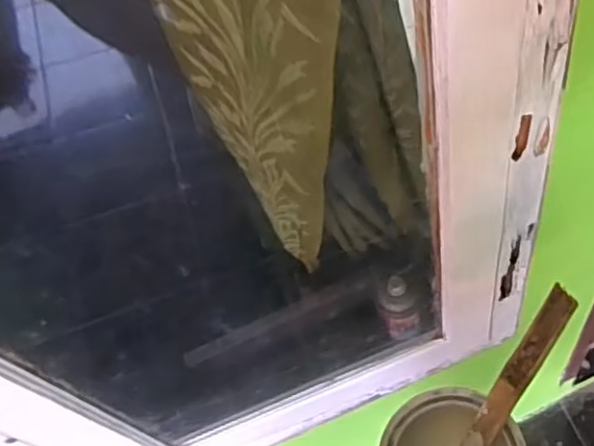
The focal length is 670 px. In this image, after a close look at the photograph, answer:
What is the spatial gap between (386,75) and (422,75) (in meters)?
0.16

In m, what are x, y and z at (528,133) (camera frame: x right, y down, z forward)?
(0.196, -0.075, 0.532)

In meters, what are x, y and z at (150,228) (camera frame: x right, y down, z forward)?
(-0.398, 0.016, 2.077)

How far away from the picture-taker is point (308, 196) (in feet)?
2.08

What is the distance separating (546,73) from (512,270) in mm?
344

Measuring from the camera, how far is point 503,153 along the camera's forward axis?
1.774 feet

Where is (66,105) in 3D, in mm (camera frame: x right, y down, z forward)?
(-695, -372, 2322)

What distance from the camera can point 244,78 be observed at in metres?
0.50

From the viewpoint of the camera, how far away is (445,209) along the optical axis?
0.60 metres

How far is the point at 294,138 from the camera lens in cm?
57.1

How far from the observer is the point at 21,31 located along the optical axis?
249.3cm

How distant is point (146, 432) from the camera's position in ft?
2.72

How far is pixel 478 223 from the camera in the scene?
0.64 meters

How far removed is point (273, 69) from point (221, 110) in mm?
78

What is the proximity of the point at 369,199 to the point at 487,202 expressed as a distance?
224 mm

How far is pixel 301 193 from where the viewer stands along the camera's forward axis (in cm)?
63.0
